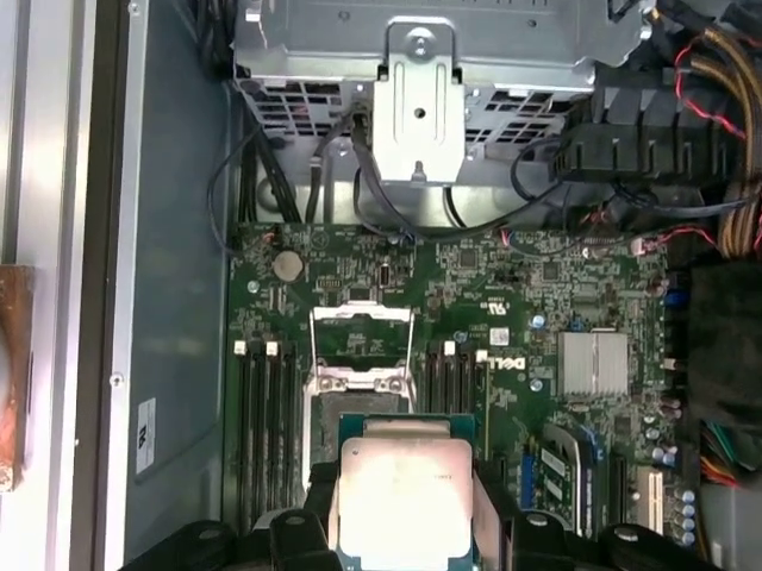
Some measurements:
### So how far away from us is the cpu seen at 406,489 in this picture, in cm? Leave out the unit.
14.9

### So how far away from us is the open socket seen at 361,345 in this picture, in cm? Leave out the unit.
32.1

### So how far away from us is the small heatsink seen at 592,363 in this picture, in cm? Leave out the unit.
31.6

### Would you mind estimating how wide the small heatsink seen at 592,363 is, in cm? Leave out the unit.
4.8

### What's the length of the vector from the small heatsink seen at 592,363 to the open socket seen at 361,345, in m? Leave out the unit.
0.156

